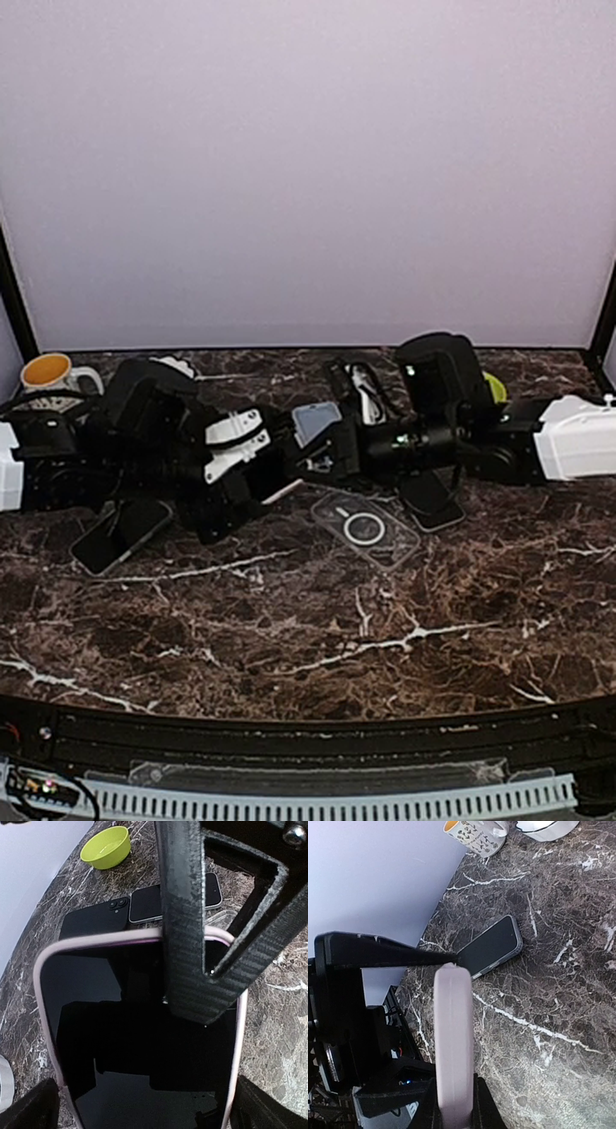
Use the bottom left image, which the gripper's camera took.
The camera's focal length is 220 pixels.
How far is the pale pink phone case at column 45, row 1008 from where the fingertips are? 0.058 metres
